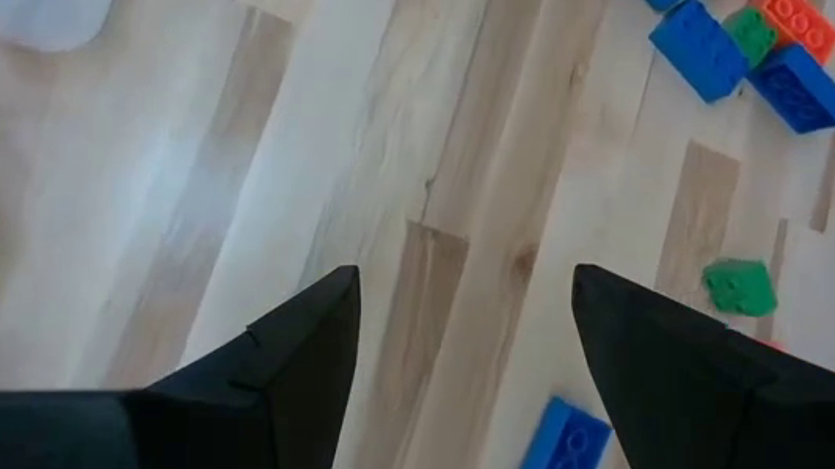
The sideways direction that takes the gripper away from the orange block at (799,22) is left.
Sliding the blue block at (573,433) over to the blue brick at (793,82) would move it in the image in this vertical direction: up.
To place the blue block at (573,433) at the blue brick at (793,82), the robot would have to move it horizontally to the right in the image.
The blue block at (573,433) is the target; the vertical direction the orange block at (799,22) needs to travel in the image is down.
